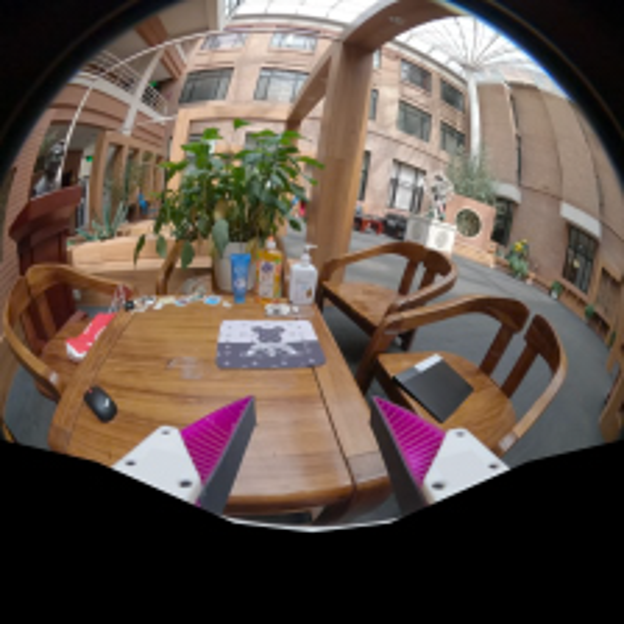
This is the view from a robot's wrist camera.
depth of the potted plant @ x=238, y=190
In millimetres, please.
Somewhere near 1064 millimetres.
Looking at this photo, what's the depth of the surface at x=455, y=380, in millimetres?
Depth: 787 millimetres.
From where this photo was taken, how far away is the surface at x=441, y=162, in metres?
The camera is 6.06 metres from the surface at x=441, y=162.
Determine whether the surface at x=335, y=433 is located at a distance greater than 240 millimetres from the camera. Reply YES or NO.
YES
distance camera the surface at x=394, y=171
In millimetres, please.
Around 6119 millimetres.
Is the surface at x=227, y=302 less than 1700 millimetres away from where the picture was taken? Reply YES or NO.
YES
